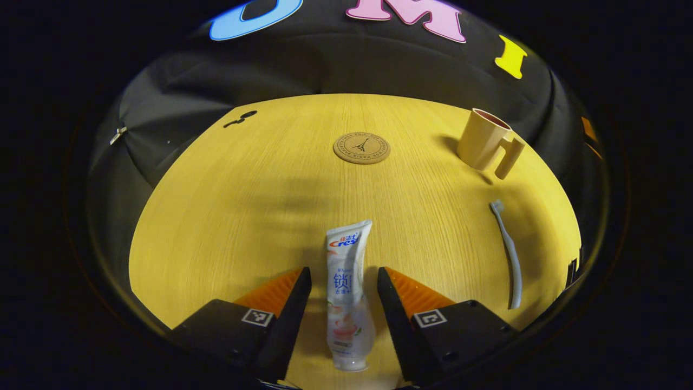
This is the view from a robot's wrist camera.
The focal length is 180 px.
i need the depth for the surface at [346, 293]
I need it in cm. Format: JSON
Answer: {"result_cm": 11.8}
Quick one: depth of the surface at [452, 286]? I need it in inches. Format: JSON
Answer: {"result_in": 5.2}
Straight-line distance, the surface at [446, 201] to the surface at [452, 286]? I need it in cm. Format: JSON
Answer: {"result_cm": 12.1}
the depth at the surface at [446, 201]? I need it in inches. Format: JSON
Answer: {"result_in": 7.9}
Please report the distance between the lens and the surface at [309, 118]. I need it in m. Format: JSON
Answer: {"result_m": 0.339}
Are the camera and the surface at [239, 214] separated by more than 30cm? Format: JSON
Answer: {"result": false}
